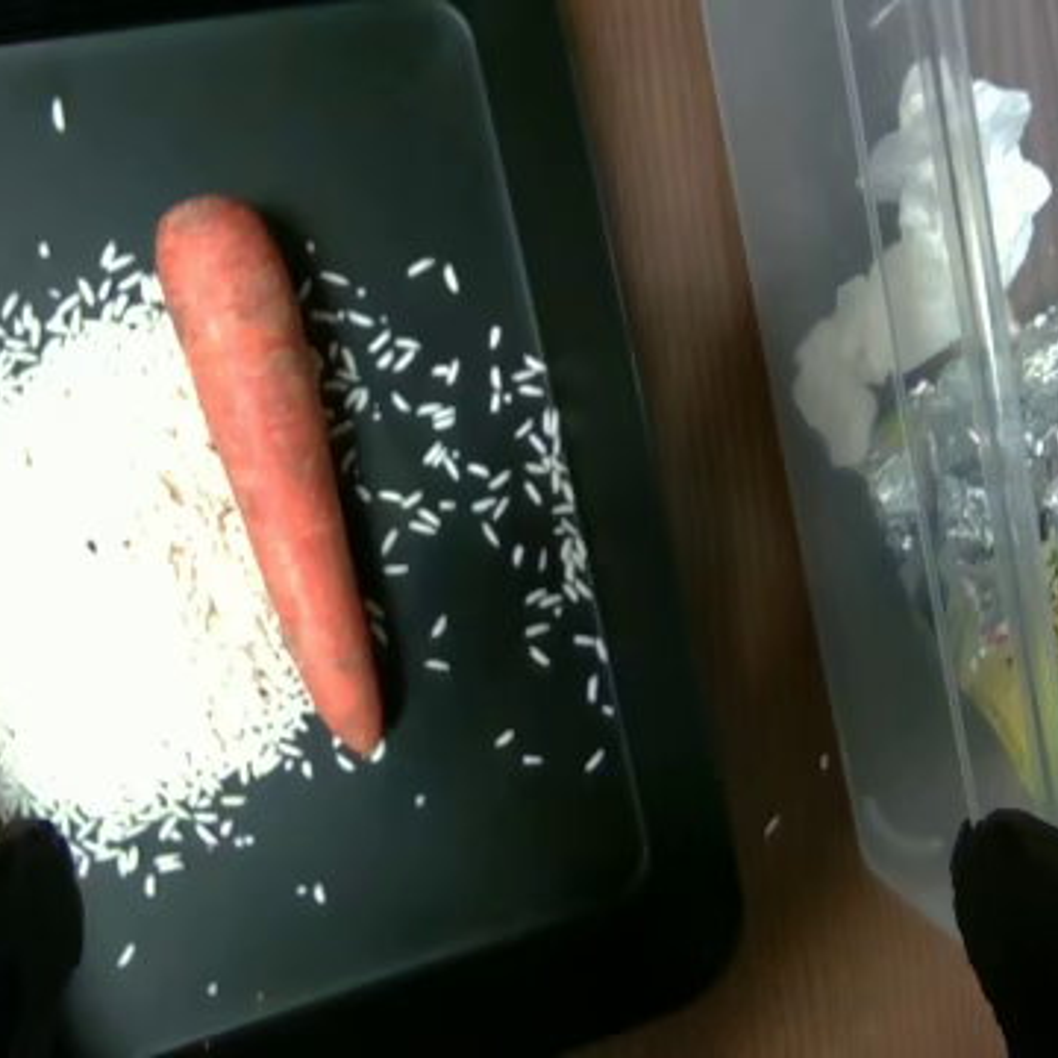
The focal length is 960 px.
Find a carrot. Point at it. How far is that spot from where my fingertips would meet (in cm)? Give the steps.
Where the fingertips would meet: at (500, 869), depth ≈ 9.5 cm
Carrot: at (268, 442), depth ≈ 21.8 cm
Ahead = object depth - fingertip depth = 21.8 - 9.5 = 12.3 cm
Right of the fingertips ≈ -5.4 cm
Down from the fingertips ≈ -5.4 cm
Total distance = √(ahead² + right² + down²) = √(12.3² + (-5.4)² + (-5.4)²) = 14.5 cm
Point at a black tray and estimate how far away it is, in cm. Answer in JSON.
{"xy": [442, 119], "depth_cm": 24.5}
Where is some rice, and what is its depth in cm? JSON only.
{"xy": [66, 615], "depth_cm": 23.2}
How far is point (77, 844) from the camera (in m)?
0.236
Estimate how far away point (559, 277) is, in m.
0.243
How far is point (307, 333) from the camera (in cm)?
24.1
